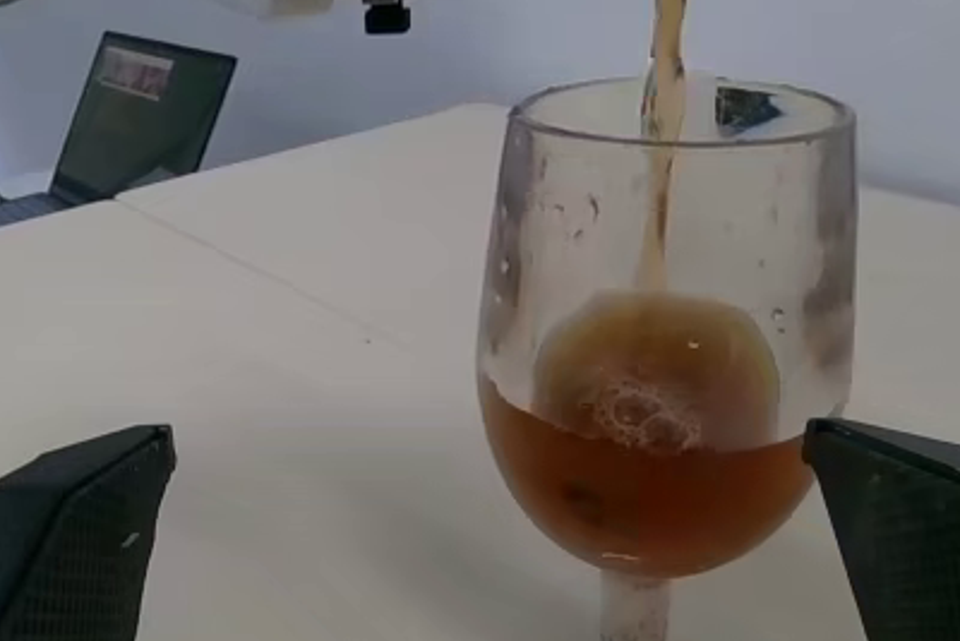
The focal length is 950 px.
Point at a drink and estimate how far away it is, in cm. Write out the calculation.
Position in the image: (644, 459)
Opposite edges: (520, 500), (775, 373)
Apparent size = sqrt((775 - 520)^2 + (500 - 373)^2) = 285 px
Physical size ≈ 5.3 cm
Depth = focal length * physical size / apparent size = 950 * 5.3 / 285 = 17.7 cm
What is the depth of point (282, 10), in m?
0.180
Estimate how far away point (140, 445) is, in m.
0.092
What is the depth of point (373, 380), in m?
0.419
